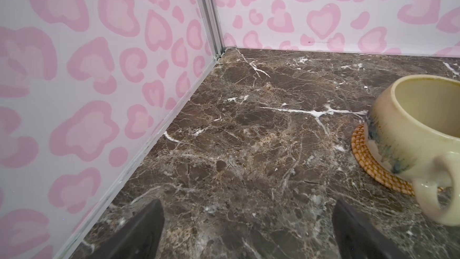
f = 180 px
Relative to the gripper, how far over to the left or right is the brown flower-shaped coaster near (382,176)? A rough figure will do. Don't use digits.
one hundred sixty-eight millimetres right
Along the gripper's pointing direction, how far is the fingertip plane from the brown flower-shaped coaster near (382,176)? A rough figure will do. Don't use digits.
ninety-five millimetres
